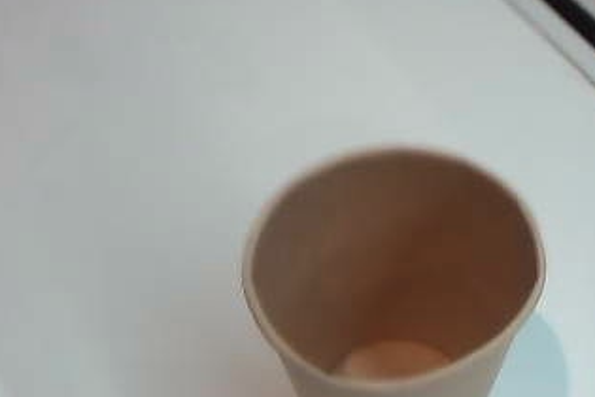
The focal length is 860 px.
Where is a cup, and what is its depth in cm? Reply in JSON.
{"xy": [397, 267], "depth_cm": 26.6}
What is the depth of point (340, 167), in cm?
23.1
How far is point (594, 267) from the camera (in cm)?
32.5
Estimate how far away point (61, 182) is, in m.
0.35
